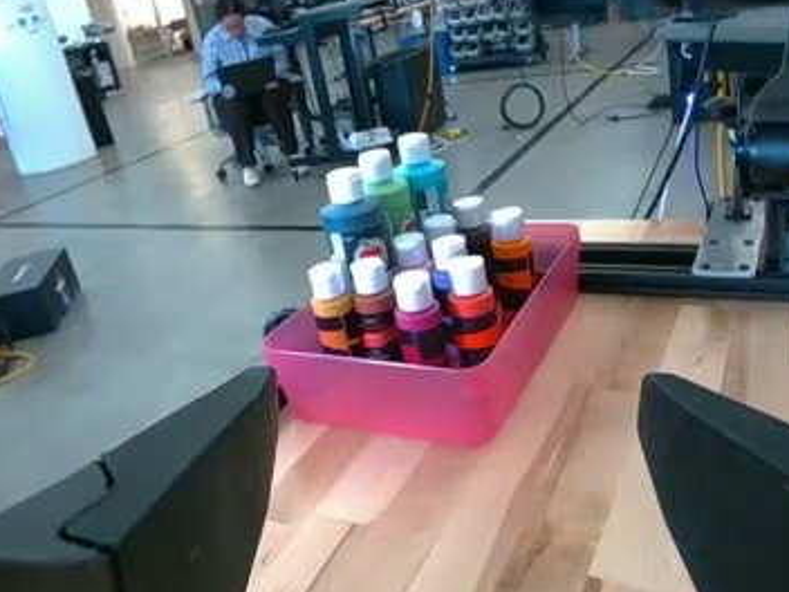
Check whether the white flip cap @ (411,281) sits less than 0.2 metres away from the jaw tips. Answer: No.
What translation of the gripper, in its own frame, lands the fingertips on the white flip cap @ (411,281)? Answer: 0.001 metres to the right, then 0.132 metres down, then 0.403 metres forward.
